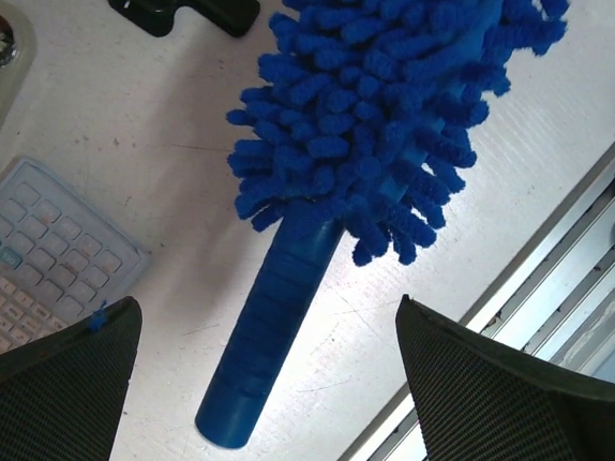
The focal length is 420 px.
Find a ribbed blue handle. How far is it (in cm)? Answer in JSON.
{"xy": [295, 265], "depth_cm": 15.3}
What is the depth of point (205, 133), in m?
0.227
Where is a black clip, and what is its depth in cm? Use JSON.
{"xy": [235, 16], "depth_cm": 21.1}
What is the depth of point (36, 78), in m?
0.216
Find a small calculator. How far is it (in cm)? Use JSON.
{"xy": [38, 262], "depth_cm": 21.3}
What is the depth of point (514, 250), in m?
0.254
